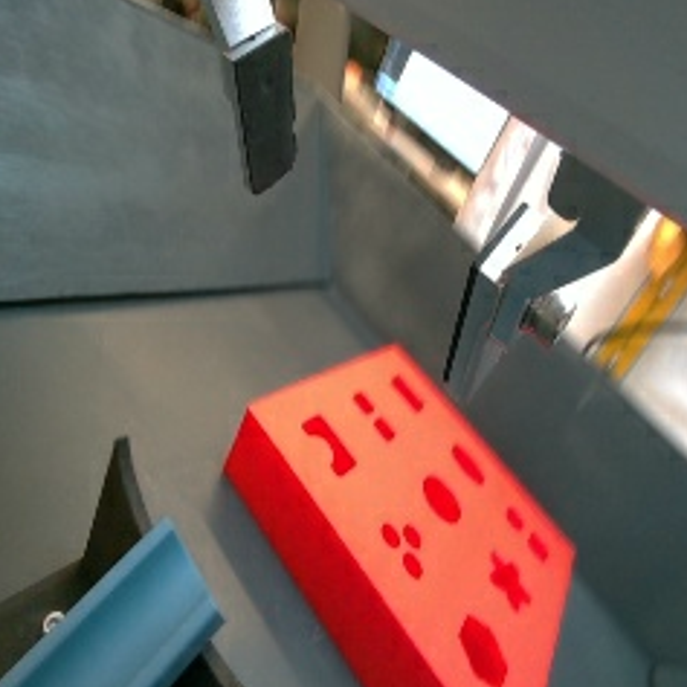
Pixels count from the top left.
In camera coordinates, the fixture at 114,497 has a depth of 0.211 m.
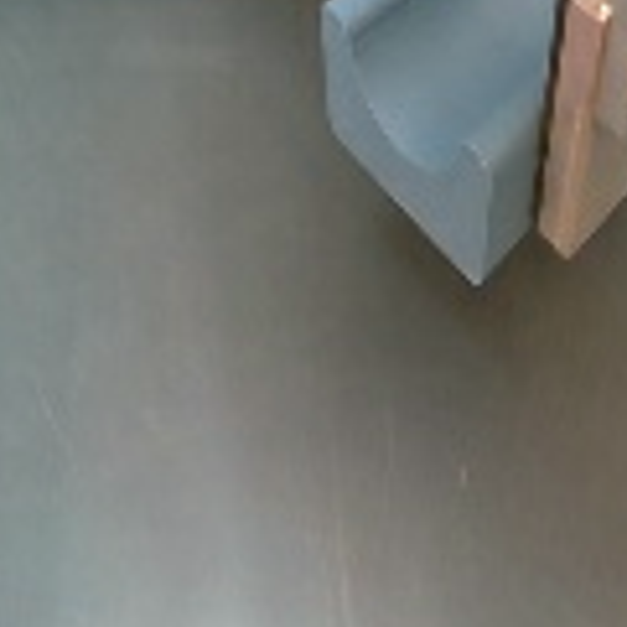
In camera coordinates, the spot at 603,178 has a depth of 0.116 m.
